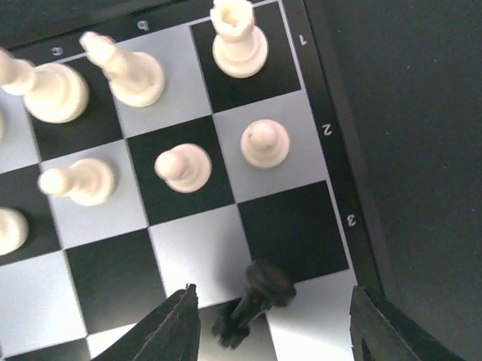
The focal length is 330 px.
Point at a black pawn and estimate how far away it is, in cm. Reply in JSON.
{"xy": [269, 288], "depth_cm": 10.0}
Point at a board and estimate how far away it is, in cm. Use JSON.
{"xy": [92, 269], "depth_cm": 11.4}
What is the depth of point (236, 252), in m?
0.113
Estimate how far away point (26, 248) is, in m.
0.115
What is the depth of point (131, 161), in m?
0.113
